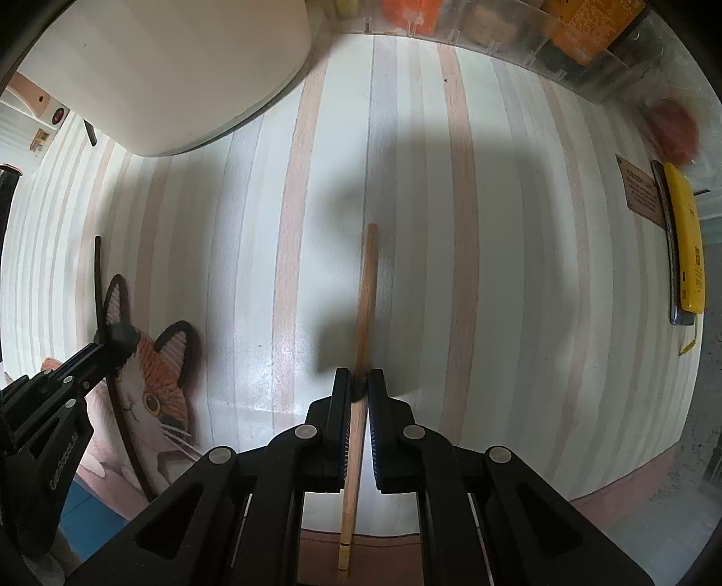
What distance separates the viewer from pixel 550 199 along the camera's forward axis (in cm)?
10.1

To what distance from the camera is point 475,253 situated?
0.338ft

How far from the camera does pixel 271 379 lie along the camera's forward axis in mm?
110

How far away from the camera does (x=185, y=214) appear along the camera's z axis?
10.9 cm

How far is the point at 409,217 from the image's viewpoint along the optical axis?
0.346 ft

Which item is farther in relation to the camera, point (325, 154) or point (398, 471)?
point (325, 154)

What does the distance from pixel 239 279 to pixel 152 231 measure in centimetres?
6.2

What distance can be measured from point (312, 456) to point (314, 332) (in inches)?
2.07

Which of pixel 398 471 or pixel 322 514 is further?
pixel 322 514

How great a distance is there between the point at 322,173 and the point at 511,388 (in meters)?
0.123

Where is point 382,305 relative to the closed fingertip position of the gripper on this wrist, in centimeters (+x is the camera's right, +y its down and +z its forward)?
(0.8, -3.7, -2.2)

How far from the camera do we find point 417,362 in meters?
0.106

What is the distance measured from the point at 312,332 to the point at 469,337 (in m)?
0.063

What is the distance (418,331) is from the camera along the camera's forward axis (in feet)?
0.346

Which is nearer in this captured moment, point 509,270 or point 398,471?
point 398,471

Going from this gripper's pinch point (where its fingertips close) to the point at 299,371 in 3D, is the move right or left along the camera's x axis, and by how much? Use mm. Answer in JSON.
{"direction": "left", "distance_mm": 26}

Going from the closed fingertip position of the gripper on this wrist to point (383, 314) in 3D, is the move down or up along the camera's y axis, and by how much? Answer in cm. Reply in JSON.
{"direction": "up", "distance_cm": 3.3}

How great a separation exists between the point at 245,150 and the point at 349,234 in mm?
68

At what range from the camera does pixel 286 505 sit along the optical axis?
0.045m

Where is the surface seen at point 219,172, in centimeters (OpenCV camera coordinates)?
(-6.7, -6.4, 10.9)

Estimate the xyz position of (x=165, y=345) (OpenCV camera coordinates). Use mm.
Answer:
(-94, 19, 108)

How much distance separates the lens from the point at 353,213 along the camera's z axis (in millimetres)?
107

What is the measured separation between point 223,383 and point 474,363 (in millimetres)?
108

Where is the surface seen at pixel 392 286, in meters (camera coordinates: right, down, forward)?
(0.012, -0.007, 0.107)

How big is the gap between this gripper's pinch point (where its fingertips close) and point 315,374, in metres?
0.029
